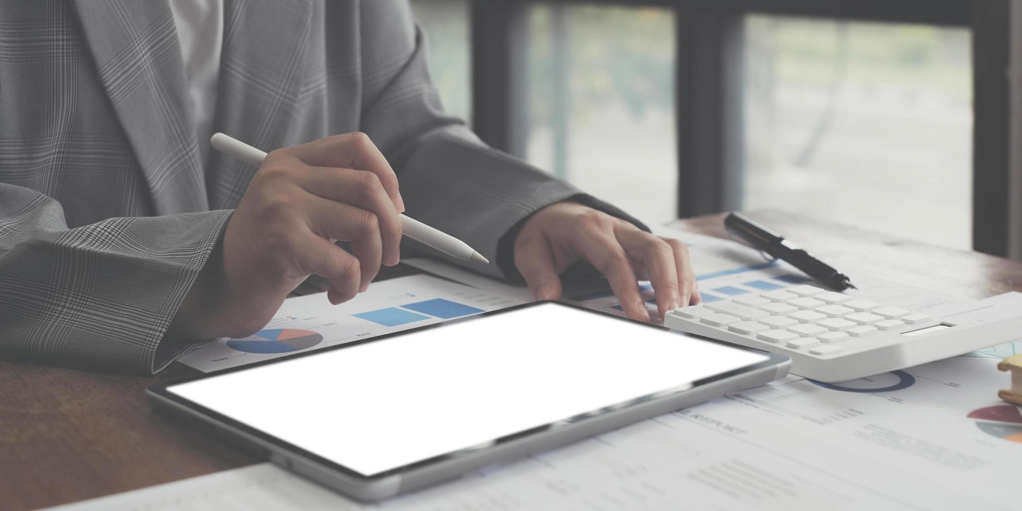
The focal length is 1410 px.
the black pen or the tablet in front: The tablet.
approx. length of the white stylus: 6 inches.
